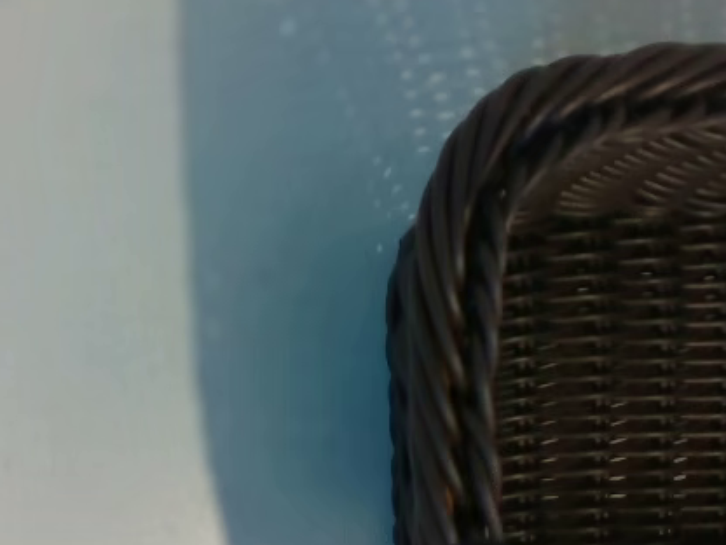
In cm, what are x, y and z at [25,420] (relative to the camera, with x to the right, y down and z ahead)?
(-8.0, 3.5, 21.3)

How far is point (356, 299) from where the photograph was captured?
23.7cm

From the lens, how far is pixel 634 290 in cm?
25.3

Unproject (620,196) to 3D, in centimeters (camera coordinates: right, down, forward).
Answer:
(6.7, -2.0, 23.9)

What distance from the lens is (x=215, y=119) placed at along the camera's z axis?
21.8cm

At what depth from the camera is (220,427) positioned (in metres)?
0.230

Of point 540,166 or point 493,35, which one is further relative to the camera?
point 493,35

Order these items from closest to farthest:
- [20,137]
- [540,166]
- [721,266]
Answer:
[540,166]
[20,137]
[721,266]

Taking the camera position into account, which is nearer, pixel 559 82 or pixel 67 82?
pixel 559 82

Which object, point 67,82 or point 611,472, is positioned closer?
point 67,82

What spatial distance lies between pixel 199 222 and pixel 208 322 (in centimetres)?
2.5

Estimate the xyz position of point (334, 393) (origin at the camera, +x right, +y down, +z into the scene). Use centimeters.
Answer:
(-0.8, 3.2, 23.9)

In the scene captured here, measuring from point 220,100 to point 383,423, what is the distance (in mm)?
96

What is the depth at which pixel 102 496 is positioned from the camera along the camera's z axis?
0.727ft

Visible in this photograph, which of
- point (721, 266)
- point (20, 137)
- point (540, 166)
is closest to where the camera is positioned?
point (540, 166)

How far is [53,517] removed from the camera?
21.8 cm

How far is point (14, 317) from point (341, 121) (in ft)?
0.300

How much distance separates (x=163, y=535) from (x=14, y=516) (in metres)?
0.036

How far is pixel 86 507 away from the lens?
0.724 feet

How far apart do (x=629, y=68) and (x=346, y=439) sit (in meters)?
0.124

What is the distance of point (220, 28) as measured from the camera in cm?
21.5

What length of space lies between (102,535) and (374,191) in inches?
4.35

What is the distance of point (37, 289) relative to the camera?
0.210 meters
